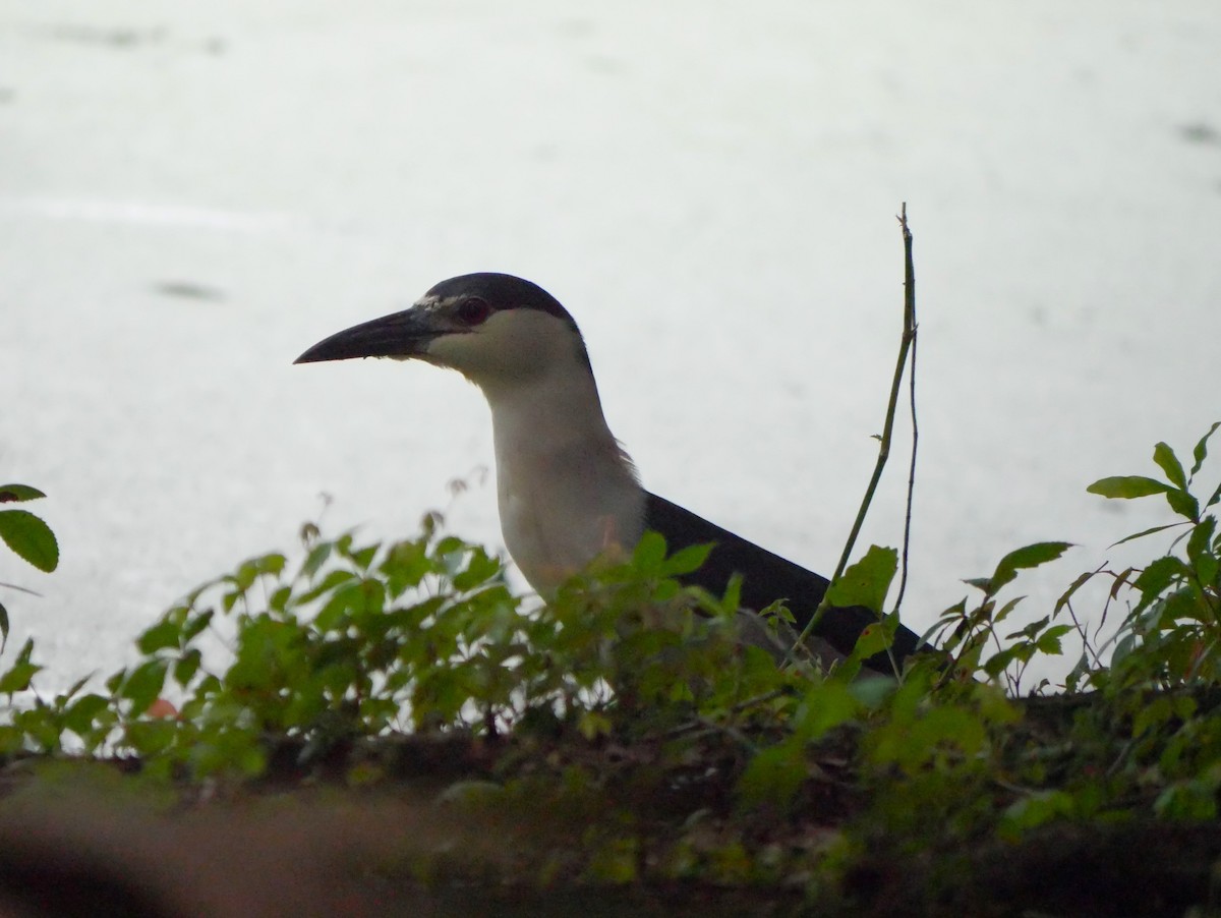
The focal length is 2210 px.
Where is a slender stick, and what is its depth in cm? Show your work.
Pixel: (884, 433)
Endpoints: (789, 660), (906, 206)
Apparent size = √((906 - 789)² + (660 - 206)²) = 469 px
Real size ≈ 21.0 cm
Distance from the camera = focal length × real size / apparent size = 2210 × 21.0 / 469 = 99.0 cm
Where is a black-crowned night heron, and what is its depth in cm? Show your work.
Pixel: (570, 450)
Endpoints: (395, 312), (887, 669)
Apparent size = √((887 - 395)² + (669 - 312)²) = 608 px
Real size ≈ 34.7 cm
Distance from the camera = focal length × real size / apparent size = 2210 × 34.7 / 608 = 126.1 cm
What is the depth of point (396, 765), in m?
0.86
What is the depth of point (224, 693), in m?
0.84
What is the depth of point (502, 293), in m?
1.27
